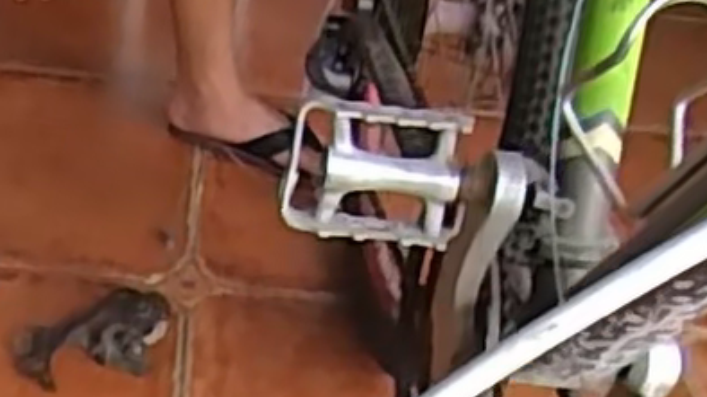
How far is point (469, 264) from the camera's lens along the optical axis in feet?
1.91

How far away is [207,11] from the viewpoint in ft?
4.24

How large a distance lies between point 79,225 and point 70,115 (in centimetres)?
23.6

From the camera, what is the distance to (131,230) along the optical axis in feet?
3.97

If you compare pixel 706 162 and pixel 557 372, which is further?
pixel 557 372

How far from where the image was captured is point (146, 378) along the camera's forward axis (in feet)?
3.38

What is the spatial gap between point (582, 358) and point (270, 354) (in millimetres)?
512

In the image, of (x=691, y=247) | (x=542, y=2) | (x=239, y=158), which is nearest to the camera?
(x=691, y=247)

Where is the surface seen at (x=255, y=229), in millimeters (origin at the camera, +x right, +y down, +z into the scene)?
(-111, 35, 1301)

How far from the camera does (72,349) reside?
1015 millimetres

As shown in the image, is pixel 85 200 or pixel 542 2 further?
pixel 85 200

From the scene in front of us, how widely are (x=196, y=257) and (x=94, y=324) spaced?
0.22 meters

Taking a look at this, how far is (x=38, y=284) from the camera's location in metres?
1.11

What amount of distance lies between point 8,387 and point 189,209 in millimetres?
322

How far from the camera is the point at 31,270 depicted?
1.12 meters

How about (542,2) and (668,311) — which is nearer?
(668,311)

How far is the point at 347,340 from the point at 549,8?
45.2 cm

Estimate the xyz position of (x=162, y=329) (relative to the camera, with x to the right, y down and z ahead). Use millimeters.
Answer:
(-174, 119, 1041)

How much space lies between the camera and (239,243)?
50.68 inches

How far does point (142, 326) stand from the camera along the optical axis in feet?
3.35

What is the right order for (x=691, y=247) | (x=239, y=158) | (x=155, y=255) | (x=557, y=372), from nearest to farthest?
(x=691, y=247)
(x=557, y=372)
(x=155, y=255)
(x=239, y=158)

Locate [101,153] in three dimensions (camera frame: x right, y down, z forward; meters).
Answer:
(-0.293, -0.051, 1.312)

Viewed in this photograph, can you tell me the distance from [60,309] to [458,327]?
0.55 meters
